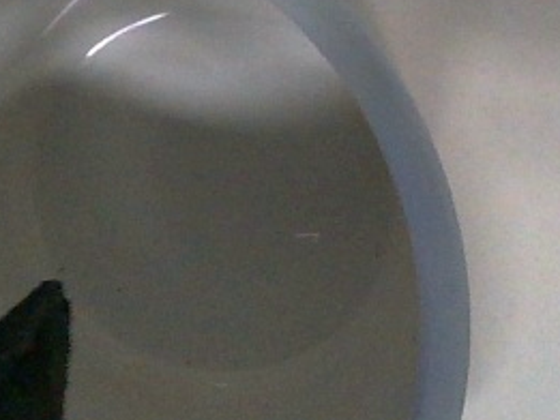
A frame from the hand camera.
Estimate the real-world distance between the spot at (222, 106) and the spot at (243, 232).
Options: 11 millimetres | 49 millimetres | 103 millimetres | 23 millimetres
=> 23 millimetres
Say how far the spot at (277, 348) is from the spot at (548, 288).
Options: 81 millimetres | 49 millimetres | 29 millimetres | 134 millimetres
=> 49 millimetres
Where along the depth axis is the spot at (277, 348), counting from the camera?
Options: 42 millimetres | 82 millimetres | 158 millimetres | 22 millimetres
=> 158 millimetres
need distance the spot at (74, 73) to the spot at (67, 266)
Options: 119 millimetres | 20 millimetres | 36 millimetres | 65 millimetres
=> 36 millimetres
